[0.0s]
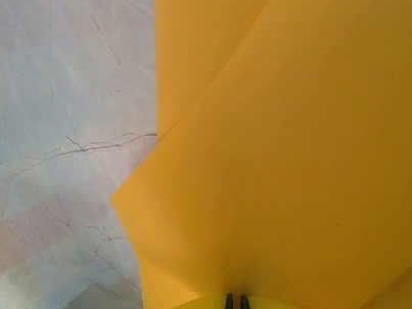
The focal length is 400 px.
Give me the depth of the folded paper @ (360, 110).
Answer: 5.6 centimeters
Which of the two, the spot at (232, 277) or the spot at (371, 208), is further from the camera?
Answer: the spot at (232, 277)
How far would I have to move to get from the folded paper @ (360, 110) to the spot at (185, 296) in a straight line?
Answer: 7.1 centimeters
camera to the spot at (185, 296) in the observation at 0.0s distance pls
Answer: 10.5 centimeters
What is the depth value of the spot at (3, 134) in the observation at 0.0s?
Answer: 14.5 centimeters
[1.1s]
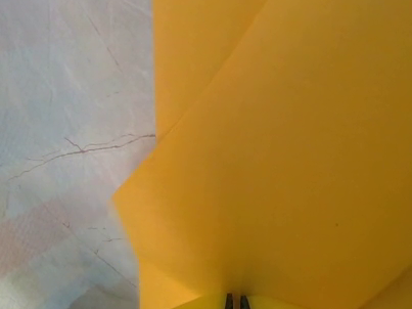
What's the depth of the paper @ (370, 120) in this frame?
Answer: 5.5 centimeters
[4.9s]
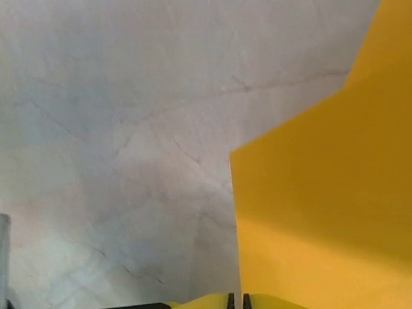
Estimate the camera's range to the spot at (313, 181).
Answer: 12.2 centimeters
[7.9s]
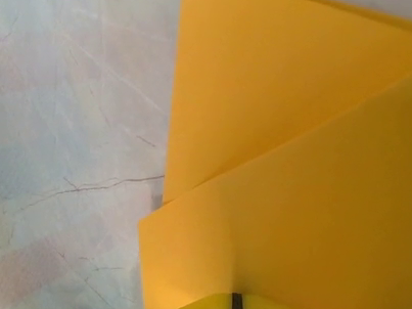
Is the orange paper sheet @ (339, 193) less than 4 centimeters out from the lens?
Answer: nope
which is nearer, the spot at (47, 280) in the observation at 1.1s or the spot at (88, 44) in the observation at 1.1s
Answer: the spot at (88, 44) in the observation at 1.1s
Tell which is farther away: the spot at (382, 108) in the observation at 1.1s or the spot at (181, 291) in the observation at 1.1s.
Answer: the spot at (181, 291) in the observation at 1.1s
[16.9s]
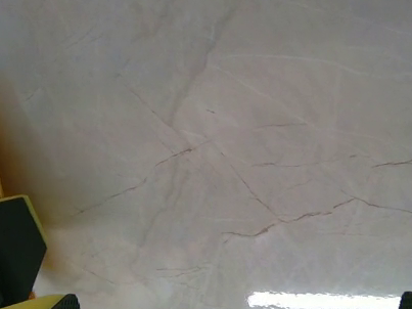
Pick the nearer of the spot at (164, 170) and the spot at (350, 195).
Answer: the spot at (350, 195)
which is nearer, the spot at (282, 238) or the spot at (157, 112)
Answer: the spot at (282, 238)
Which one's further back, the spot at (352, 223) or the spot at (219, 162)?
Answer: the spot at (219, 162)
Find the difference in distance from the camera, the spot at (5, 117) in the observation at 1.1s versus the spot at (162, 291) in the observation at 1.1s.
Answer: 2.7 centimeters
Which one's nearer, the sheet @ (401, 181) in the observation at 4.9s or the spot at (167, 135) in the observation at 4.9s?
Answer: the sheet @ (401, 181) in the observation at 4.9s
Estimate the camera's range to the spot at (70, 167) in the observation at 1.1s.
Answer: 12.2 centimeters
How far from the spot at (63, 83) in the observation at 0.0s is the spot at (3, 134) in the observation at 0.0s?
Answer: 5.3 centimeters
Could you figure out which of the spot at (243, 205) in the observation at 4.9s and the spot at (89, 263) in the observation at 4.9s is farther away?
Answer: the spot at (89, 263) in the observation at 4.9s
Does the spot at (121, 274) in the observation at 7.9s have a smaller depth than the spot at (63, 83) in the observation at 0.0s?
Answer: nope
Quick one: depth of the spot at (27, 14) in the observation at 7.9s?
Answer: 11.9 centimeters
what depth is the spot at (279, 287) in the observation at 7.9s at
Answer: 7.7 centimeters
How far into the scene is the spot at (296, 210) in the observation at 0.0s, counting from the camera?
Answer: 7.0 centimeters
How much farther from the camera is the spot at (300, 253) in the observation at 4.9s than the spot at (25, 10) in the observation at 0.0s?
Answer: 2.8 centimeters
